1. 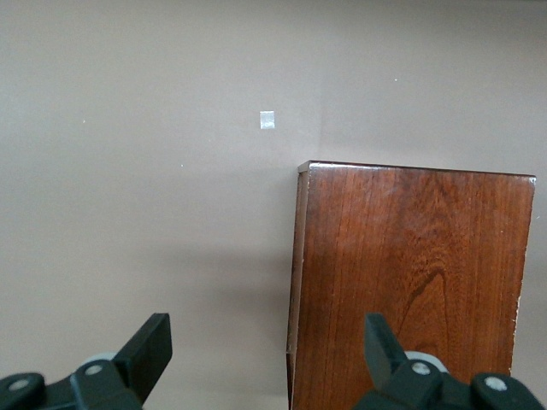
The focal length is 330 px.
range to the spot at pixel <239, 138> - 57.1 centimetres
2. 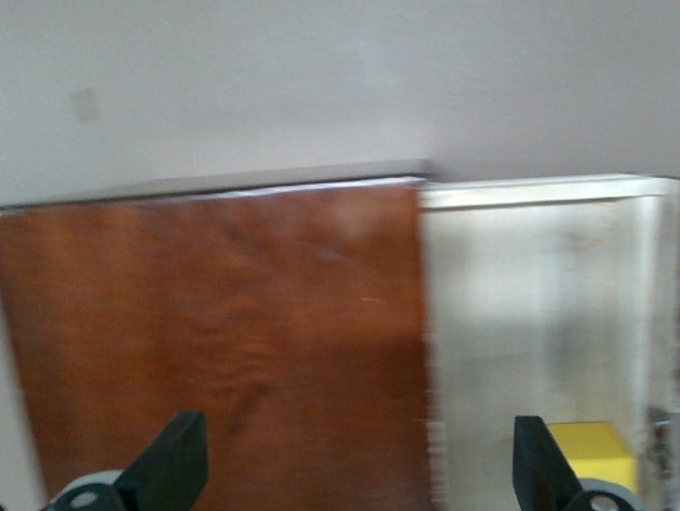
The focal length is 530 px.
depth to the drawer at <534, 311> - 37.4 centimetres
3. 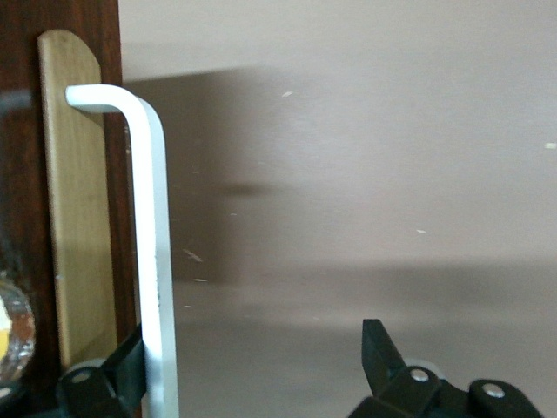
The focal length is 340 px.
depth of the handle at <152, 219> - 11.8 centimetres
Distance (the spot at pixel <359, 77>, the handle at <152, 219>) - 19.6 centimetres
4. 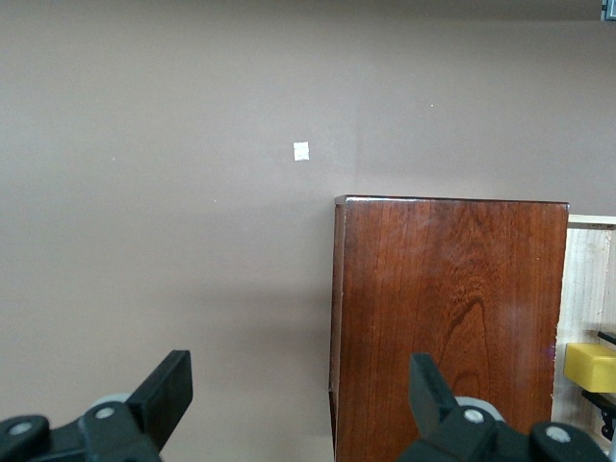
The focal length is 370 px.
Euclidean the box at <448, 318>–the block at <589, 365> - 23.8 centimetres
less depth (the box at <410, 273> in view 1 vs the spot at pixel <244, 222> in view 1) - the box at <410, 273> in view 1
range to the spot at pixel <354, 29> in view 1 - 55.6 centimetres
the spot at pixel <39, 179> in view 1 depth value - 57.6 centimetres
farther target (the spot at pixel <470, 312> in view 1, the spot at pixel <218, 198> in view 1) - the spot at pixel <218, 198> in view 1
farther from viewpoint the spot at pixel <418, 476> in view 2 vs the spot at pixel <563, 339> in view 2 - the spot at pixel <563, 339> in view 2
